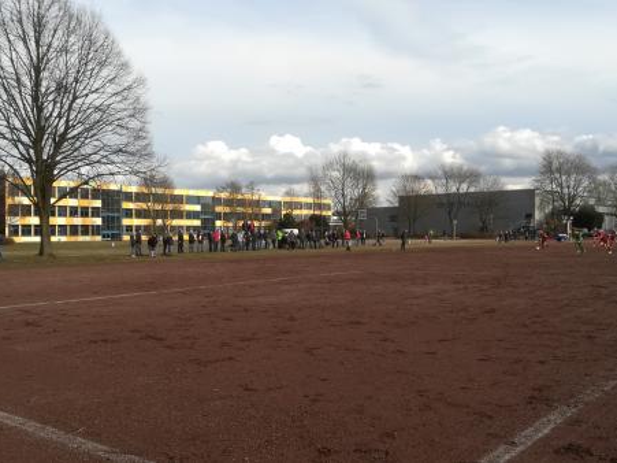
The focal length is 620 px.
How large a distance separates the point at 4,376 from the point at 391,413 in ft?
15.3

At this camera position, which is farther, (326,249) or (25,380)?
(326,249)

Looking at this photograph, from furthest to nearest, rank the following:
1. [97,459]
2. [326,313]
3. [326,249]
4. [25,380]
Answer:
[326,249], [326,313], [25,380], [97,459]

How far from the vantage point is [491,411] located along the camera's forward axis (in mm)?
5826

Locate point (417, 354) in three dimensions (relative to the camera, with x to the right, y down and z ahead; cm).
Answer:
(149, 167, 850)

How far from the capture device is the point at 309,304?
14357 millimetres

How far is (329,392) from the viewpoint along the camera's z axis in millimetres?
6539

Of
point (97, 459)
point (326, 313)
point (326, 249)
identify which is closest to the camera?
point (97, 459)

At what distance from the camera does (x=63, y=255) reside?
131ft

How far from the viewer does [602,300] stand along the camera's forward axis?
47.0ft

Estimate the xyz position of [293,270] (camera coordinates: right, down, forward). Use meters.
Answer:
(-0.65, 1.67, 26.59)

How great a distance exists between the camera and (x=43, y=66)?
3321cm

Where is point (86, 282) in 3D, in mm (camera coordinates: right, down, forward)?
(-7511, 1741, 20909)

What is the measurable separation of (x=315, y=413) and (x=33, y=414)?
265 centimetres

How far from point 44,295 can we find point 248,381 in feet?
38.8

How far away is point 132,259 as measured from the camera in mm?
36652

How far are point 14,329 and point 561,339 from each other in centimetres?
915

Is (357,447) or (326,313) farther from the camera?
(326,313)

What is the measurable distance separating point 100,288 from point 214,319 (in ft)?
27.1

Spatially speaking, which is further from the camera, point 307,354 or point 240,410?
point 307,354

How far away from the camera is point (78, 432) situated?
5249 millimetres

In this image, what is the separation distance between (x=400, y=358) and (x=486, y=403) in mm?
2213

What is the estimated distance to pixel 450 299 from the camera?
15.0 m
